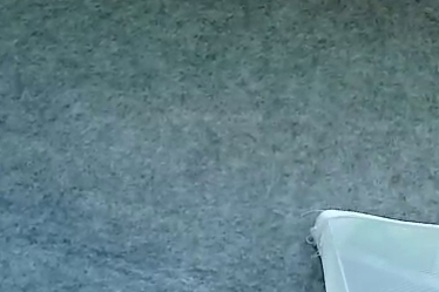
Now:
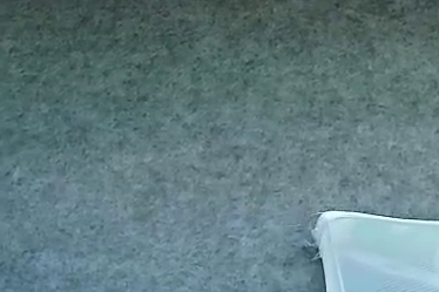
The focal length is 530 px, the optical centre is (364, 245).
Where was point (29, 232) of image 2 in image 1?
[80, 169]
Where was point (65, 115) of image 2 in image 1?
[133, 58]
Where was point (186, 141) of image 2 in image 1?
[247, 107]
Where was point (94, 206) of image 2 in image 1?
[148, 156]
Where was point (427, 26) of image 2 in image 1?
out of view
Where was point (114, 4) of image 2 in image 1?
out of view
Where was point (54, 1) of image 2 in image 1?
out of view
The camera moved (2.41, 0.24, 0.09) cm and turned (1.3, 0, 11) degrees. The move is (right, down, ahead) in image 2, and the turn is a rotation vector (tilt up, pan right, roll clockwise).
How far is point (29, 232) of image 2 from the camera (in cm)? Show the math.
Same point in image 1: (80, 169)
Lens distortion: small
Without the rotation = (80, 169) rotated by (-1.3, 0, -11) degrees = (72, 237)
Shift in x = 72 - 29 = 43 px
Pixels from centre = 72 - 364 = -292 px
Depth = (focal length * move right - pixels from centre * move ahead) / shift = (530 * 2.41 - (-292) * 0.09) / 43 = (1277.3 - (-26.28)) / 43 = 1303.58 / 43 = 30.3 cm
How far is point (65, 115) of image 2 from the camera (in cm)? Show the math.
Same point in image 1: (133, 58)
Lens distortion: small
Without the rotation = (133, 58) rotated by (-1.3, 0, -11) degrees = (104, 118)
Shift in x = 104 - 65 = 39 px
Pixels from centre = 104 - 364 = -260 px
Depth = (focal length * move right - pixels from centre * move ahead) / shift = (530 * 2.41 - (-260) * 0.09) / 39 = (1277.3 - (-23.4)) / 39 = 1300.7 / 39 = 33.4 cm
